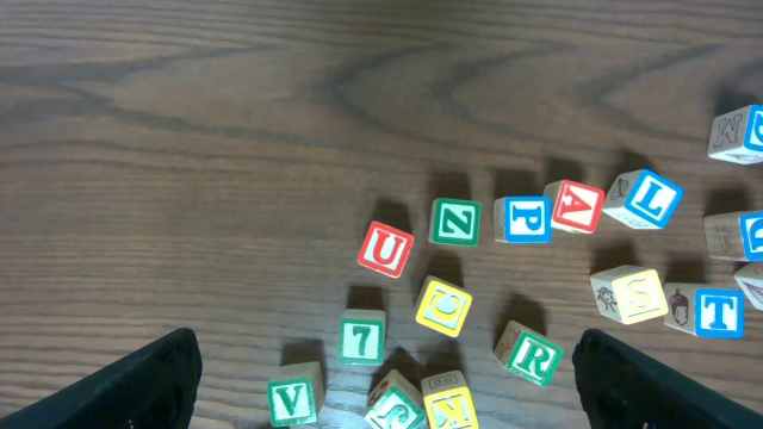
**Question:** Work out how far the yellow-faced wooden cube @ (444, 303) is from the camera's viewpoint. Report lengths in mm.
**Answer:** 254 millimeters.

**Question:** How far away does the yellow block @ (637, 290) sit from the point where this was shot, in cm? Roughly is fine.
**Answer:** 25 centimeters.

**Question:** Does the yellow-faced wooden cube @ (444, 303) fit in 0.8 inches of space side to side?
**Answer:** No.

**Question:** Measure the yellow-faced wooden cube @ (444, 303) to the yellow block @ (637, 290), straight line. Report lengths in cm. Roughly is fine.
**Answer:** 13 centimeters.

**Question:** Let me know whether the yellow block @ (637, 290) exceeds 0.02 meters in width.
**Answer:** Yes.

